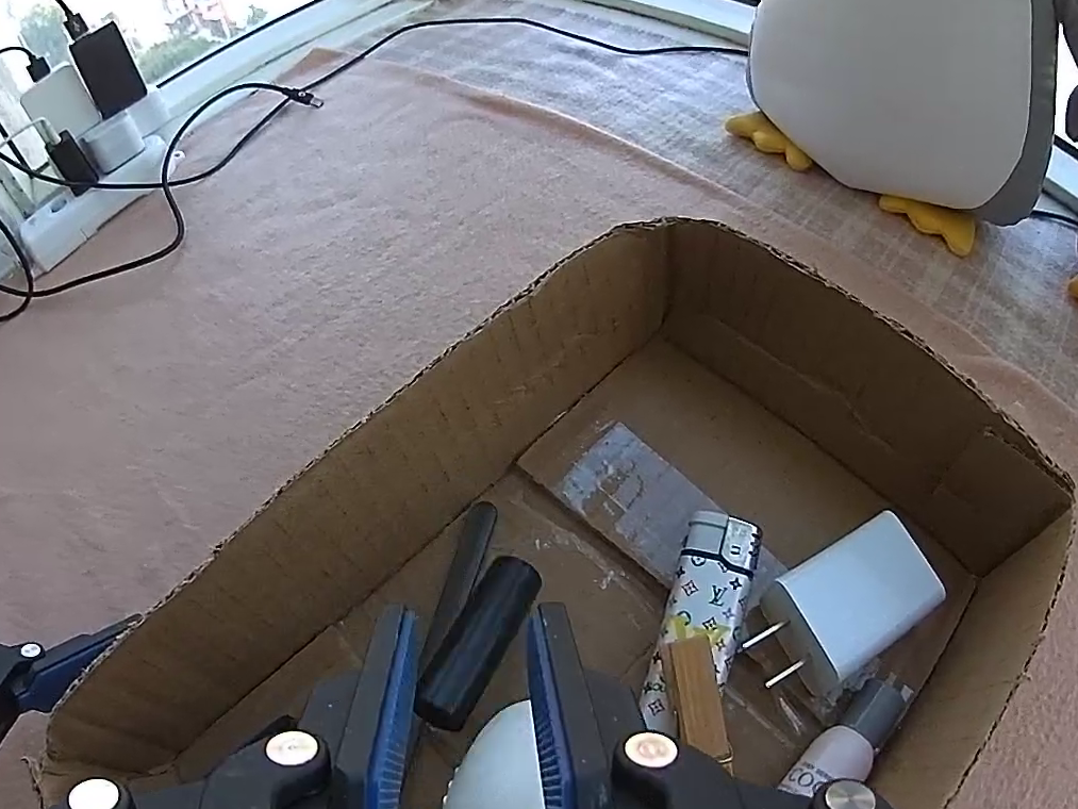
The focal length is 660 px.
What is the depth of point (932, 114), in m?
0.222
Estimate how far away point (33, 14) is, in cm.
30.6
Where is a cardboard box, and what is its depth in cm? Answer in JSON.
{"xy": [677, 370], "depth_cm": 23.7}
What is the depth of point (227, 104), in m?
0.447
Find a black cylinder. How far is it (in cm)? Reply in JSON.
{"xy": [458, 673], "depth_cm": 18.1}
